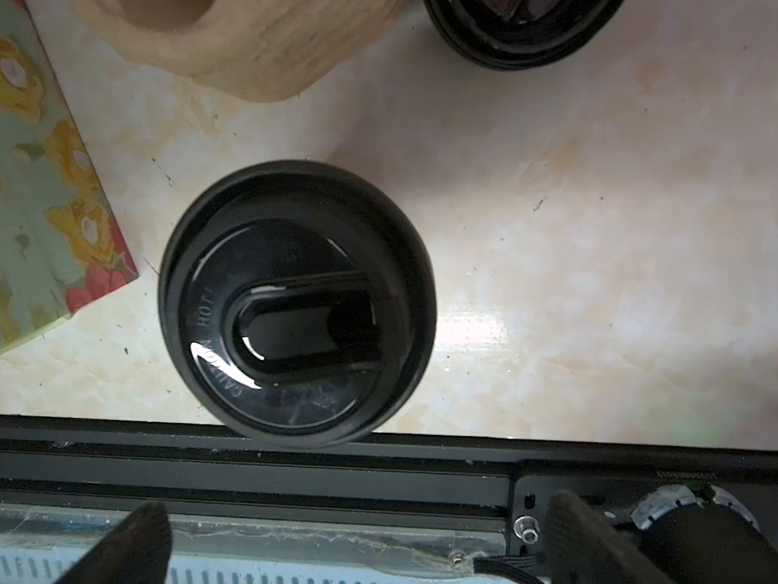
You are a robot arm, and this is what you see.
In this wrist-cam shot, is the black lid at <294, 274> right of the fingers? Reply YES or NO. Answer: NO
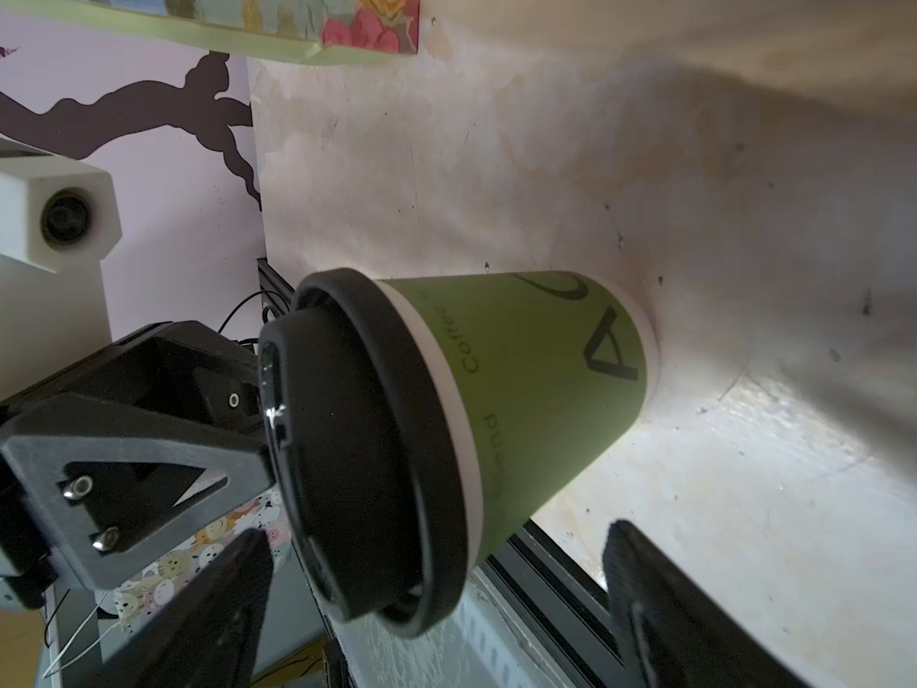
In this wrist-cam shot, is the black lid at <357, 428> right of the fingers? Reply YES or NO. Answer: NO
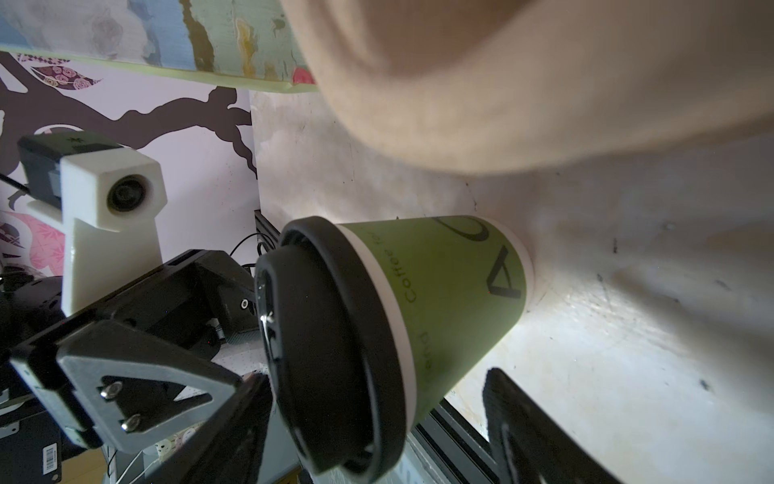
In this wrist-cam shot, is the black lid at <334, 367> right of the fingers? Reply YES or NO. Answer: NO
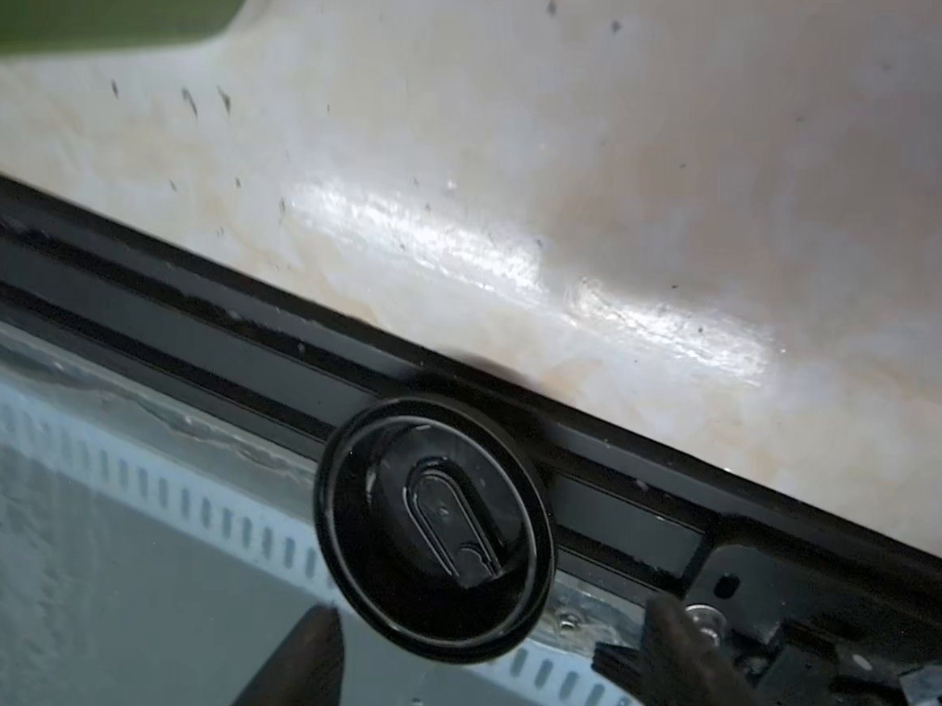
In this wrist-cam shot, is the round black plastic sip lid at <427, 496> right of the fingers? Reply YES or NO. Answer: NO
